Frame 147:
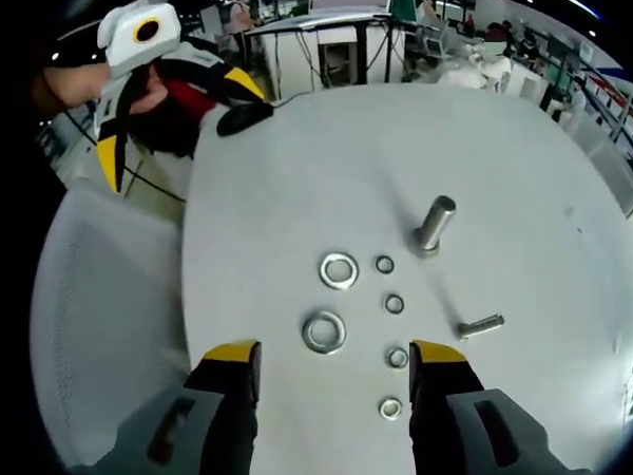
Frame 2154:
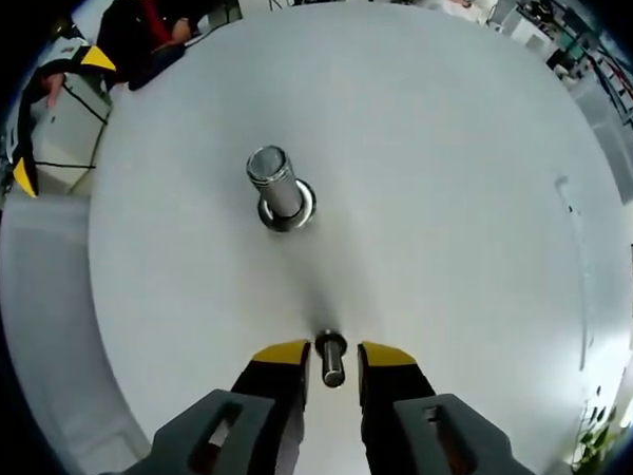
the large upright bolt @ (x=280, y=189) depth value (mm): 98
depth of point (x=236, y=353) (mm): 135
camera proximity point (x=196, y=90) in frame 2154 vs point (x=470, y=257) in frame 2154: point (x=470, y=257) in frame 2154
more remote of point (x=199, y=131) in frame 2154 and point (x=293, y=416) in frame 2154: point (x=199, y=131) in frame 2154
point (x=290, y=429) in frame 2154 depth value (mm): 51
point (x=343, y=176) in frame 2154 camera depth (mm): 156
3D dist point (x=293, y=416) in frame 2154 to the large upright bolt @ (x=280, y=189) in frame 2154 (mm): 91
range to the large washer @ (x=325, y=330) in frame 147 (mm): 174
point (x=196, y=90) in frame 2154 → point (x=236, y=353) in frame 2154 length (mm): 269
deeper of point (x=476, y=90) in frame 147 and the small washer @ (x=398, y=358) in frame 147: point (x=476, y=90) in frame 147
